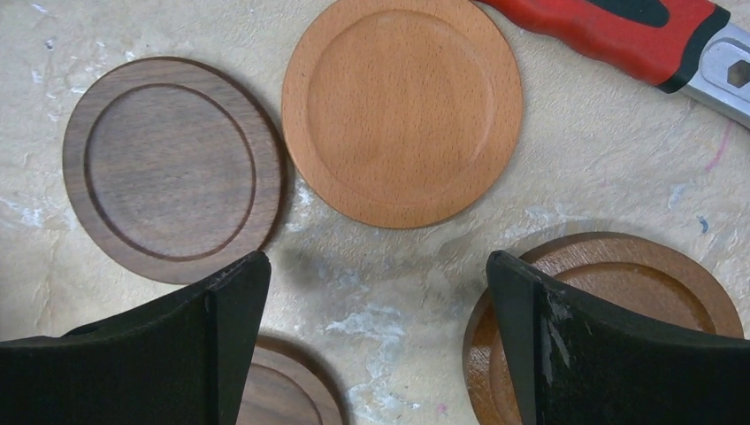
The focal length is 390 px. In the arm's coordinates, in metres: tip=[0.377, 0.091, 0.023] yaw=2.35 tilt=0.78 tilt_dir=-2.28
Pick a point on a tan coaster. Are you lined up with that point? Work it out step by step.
Tan coaster: pixel (401, 102)
Going straight down, the gripper lands at: (380, 252)
Gap right in the image ≈ 0.009 m
Gap up in the image ≈ 0.059 m
Image right, in the arm's axes = (cos(yaw), sin(yaw)) = (cos(2.35), sin(2.35)) = (-0.703, 0.711)
Image up, in the arm's axes = (-sin(yaw), cos(yaw)) = (-0.711, -0.703)
Move = gap right * image right + gap up * image up = 0.009 * (-0.703, 0.711) + 0.059 * (-0.711, -0.703) = (-0.048, -0.035) m
New position = tip + move = (0.377, 0.091) + (-0.048, -0.035) = (0.329, 0.056) m
Distance to move = sqrt((-0.048)^2 + (-0.035)^2) = 0.059 m
Lined up (within 0.02 m)? 0.059 >= 0.02, so no
